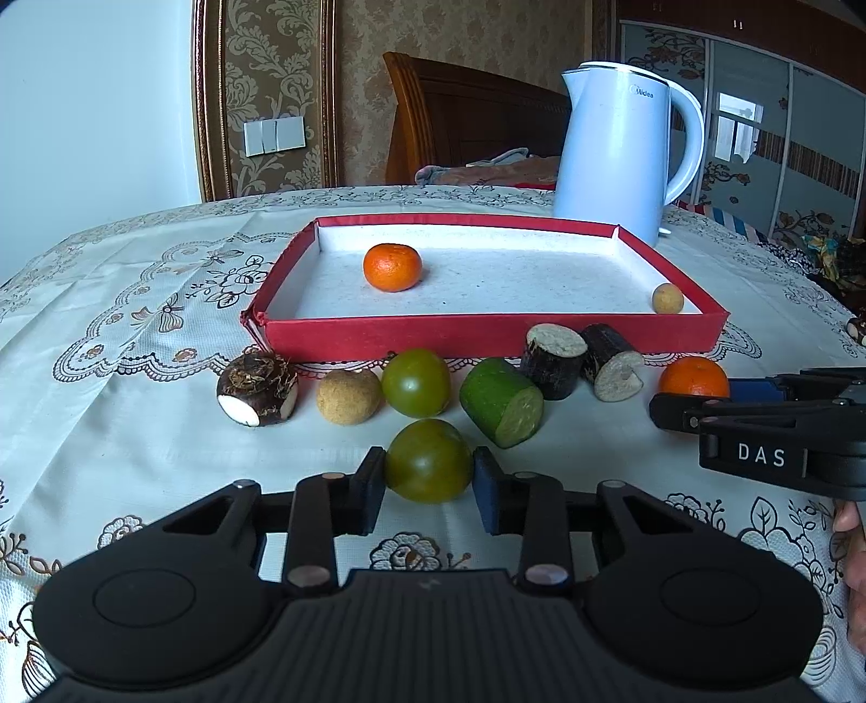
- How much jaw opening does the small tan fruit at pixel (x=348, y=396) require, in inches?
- 1.3 inches
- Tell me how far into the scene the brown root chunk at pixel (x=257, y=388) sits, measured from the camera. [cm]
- 18.0 centimetres
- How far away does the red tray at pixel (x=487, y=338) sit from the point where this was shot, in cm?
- 22.5 centimetres
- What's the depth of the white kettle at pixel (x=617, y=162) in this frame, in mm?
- 400 millimetres
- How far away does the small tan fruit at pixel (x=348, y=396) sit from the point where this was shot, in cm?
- 18.2 centimetres
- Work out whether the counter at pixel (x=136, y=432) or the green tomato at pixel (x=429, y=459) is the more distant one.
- the counter
